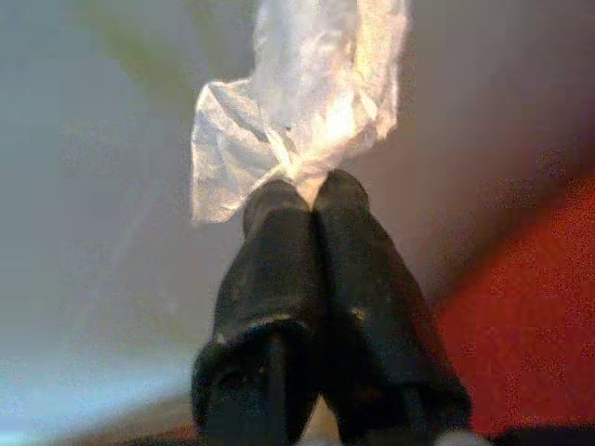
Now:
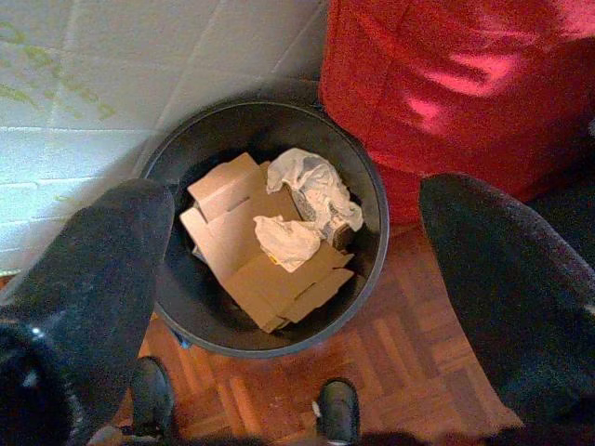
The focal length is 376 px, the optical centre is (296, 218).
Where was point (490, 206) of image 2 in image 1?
on the gripper
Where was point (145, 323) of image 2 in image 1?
on the gripper
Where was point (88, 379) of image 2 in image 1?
on the gripper
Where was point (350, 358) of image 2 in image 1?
out of view
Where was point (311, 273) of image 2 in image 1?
out of view
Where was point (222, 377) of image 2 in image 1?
out of view
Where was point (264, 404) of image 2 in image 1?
out of view
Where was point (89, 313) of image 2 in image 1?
on the gripper
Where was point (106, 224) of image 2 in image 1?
on the gripper
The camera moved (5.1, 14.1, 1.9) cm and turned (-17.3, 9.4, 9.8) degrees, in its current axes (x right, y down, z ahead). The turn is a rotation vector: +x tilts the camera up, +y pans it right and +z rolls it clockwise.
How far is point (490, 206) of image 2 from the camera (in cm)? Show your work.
Same point in image 1: it moves with the camera, so can't triangulate
Depth by eye ≈ 7.6 cm
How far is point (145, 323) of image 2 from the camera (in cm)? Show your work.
Same point in image 1: it moves with the camera, so can't triangulate
Depth by eye ≈ 8.4 cm
